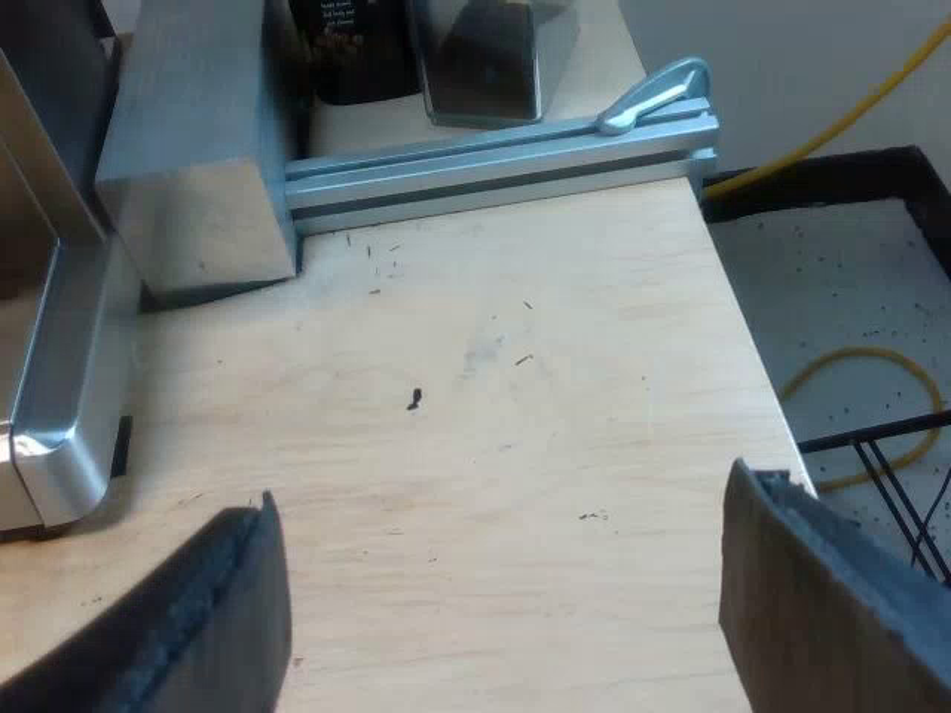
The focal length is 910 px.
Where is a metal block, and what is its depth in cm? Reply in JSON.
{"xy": [193, 164], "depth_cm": 43.7}
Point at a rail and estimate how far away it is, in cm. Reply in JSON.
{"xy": [498, 156], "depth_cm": 50.1}
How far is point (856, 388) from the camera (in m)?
1.376
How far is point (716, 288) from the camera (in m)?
0.461
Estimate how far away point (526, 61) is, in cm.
52.7
